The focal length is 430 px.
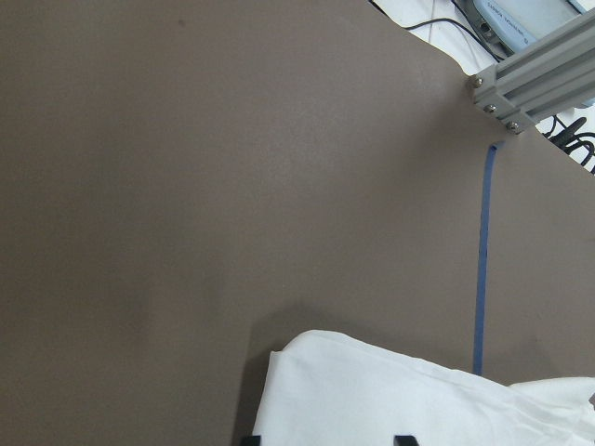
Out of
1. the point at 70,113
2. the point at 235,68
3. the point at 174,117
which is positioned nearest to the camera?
the point at 70,113

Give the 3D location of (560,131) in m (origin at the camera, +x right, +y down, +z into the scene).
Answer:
(0.374, -0.135, 0.616)

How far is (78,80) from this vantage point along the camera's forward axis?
0.218 meters

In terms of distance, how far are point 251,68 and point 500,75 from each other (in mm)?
224

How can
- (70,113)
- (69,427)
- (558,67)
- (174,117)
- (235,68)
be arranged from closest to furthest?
(69,427)
(70,113)
(174,117)
(235,68)
(558,67)

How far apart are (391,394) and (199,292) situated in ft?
0.429

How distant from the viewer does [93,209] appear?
0.208 meters

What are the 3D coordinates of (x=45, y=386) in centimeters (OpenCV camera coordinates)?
(-10.6, 6.8, 18.1)

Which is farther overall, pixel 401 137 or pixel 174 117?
pixel 401 137

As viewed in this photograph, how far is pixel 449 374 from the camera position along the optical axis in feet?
0.923

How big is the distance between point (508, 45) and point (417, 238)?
457 mm

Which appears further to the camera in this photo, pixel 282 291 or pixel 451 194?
pixel 451 194

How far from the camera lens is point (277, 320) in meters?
0.246

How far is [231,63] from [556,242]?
346 mm

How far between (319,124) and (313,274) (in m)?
0.103

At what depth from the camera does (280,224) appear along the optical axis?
26.0 cm

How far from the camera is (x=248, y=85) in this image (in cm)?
27.1

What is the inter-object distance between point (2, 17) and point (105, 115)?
0.210ft

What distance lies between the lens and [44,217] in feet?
0.643

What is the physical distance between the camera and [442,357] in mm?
307

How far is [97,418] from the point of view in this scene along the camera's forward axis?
18.8cm

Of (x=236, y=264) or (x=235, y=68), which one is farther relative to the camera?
(x=235, y=68)

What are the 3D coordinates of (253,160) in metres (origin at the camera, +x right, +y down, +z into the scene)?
(-0.027, -0.039, 0.261)
